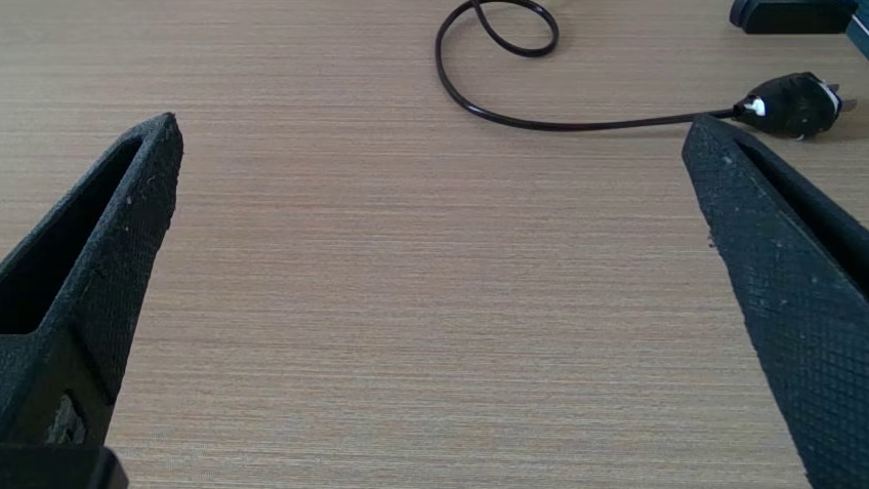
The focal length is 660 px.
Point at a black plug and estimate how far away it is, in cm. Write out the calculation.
Position in the image: (791, 108)
Edge pixels: (786, 76), (803, 137)
Apparent size = √((803 − 786)² + (137 − 76)²) = 63 px
Actual size ≈ 3.0 cm
Depth = focal length × actual size / apparent size = 660 × 3.0 / 63 = 31.4 cm
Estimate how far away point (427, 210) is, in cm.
28.9
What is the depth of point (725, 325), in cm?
24.2
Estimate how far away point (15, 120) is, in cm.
34.1
